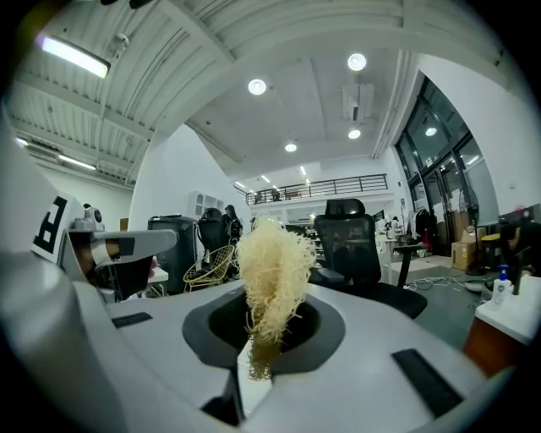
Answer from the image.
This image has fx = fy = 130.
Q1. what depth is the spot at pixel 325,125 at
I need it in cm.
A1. Roughly 444.4 centimetres.

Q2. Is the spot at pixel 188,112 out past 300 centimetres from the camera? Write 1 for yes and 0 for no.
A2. 0

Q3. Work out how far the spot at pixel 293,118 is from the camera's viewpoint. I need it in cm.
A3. Roughly 442.3 centimetres.

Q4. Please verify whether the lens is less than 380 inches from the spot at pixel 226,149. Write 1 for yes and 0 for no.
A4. 1

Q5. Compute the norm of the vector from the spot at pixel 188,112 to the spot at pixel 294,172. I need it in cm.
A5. Roughly 573.9 centimetres.

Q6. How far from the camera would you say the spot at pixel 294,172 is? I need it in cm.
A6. Roughly 638.0 centimetres.

